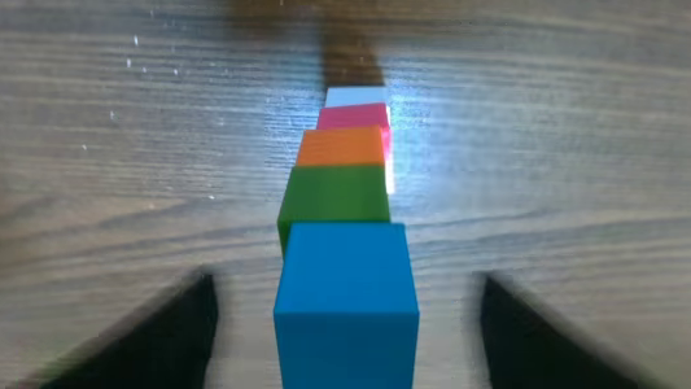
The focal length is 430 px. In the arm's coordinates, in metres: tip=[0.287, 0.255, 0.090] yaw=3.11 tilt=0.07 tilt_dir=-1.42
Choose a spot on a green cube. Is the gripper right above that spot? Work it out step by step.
Green cube: at (335, 193)
Spot straight below the gripper: (353, 127)
Error right in the picture ≈ -0.005 m
Error up in the picture ≈ 0.018 m (as if seen from straight overhead; perspective puts the point's pixel below the landing spot)
Picture right, in the arm's axes = (cos(yaw), sin(yaw)) = (cos(3.11), sin(3.11)) = (-1.000, 0.032)
Picture up, in the arm's axes = (-sin(yaw), cos(yaw)) = (-0.032, -1.000)
Move = error right × picture right + error up × picture up = -0.005 × (-1.000, 0.032) + 0.018 × (-0.032, -1.000) = (0.004, -0.018) m
Goal = tip + move = (0.287, 0.255) + (0.004, -0.018) = (0.291, 0.237) m
Distance to move = √(0.004² + (-0.018)²) = 0.018 m
Lined up (within 0.02 m)? 0.018 < 0.02, so yes
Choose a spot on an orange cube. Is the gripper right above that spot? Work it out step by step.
Orange cube: at (345, 147)
Spot straight below the gripper: (353, 127)
Error right in the picture ≈ -0.003 m
Error up in the picture ≈ 0.021 m (as if seen from straight overhead; perspective puts the point's pixel below the landing spot)
Picture right, in the arm's axes = (cos(yaw), sin(yaw)) = (cos(3.11), sin(3.11)) = (-1.000, 0.032)
Picture up, in the arm's axes = (-sin(yaw), cos(yaw)) = (-0.032, -1.000)
Move = error right × picture right + error up × picture up = -0.003 × (-1.000, 0.032) + 0.021 × (-0.032, -1.000) = (0.002, -0.021) m
Goal = tip + move = (0.287, 0.255) + (0.002, -0.021) = (0.289, 0.234) m
Distance to move = √(0.002² + (-0.021)²) = 0.021 m
Lined up (within 0.02 m)? 0.021 ≥ 0.02, so no
